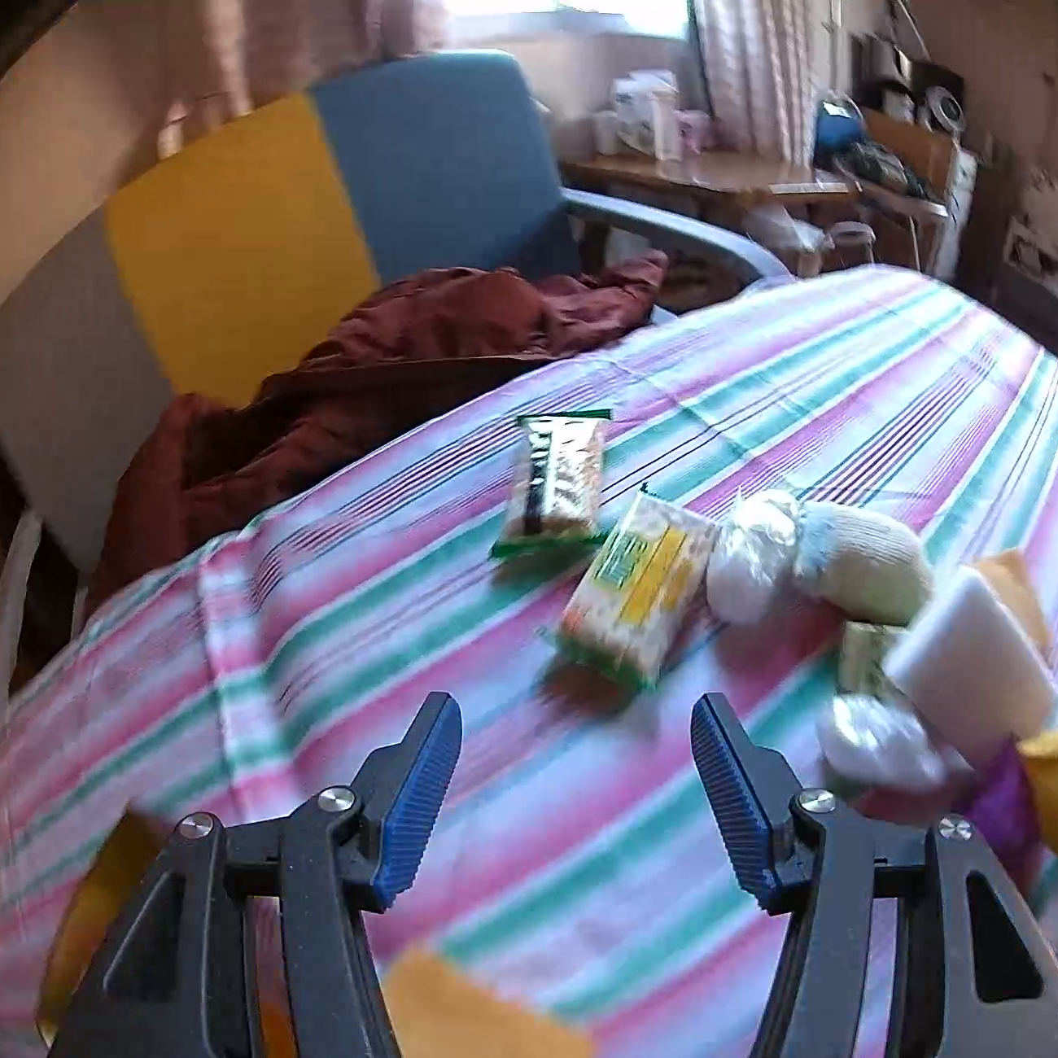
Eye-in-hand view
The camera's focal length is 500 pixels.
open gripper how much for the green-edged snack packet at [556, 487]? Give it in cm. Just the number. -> 5.2
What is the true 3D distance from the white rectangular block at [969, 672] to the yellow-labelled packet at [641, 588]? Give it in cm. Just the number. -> 15.3
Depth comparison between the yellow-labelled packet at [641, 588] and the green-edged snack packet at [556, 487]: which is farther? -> green-edged snack packet
